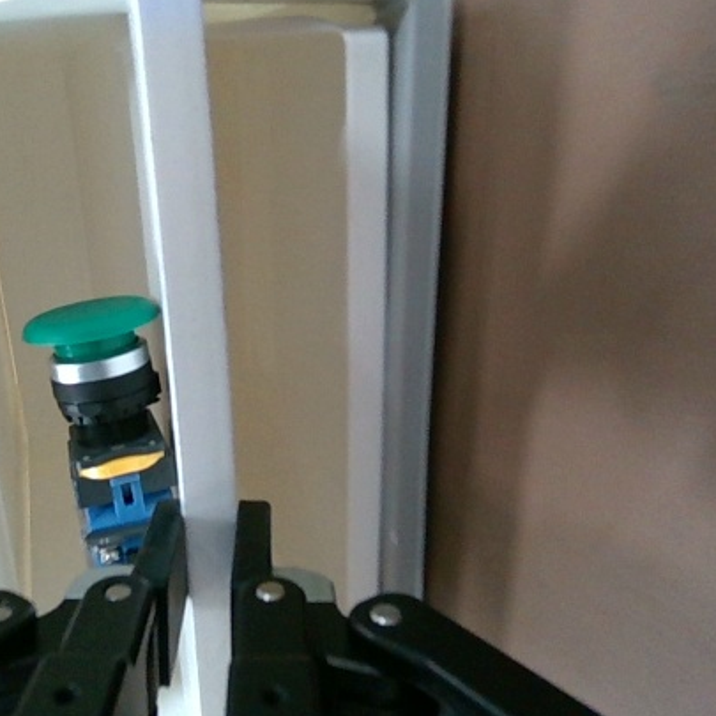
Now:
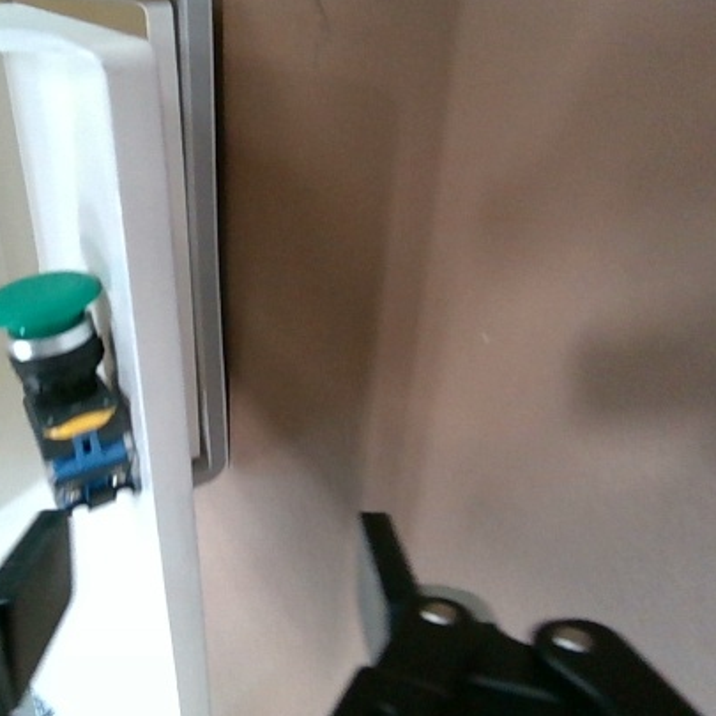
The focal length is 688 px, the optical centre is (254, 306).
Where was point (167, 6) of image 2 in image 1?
[380, 32]
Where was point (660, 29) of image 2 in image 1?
out of view
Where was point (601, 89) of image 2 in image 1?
out of view
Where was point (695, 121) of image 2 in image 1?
out of view
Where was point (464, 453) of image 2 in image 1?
out of view
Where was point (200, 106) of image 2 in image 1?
[419, 188]
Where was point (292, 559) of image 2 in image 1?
out of view
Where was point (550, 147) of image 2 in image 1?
out of view
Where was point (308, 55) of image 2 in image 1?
[699, 70]
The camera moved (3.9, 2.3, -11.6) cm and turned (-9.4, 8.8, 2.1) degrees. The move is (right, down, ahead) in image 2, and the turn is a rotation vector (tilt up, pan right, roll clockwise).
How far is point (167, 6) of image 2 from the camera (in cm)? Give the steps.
In image 1: (380, 32)
Lens distortion: small
Without the rotation = (380, 32) rotated by (9.4, -8.8, -2.1) degrees = (266, -107)
Disparity in y = -107 − 6 = -113 px
Pixels from centre = -107 − 306 = -413 px
Depth = (focal length × move down − pixels from centre × move ahead) ÷ disparity = (688 × 2.3 − (-413) × (-11.6)) ÷ (-113) = (1582.4 − 4790.8) ÷ (-113) = -3208.4 ÷ (-113) = 28.4 cm
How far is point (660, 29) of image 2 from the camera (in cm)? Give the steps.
In image 1: out of view, so can't triangulate
Estimated depth ≈ 12.8 cm
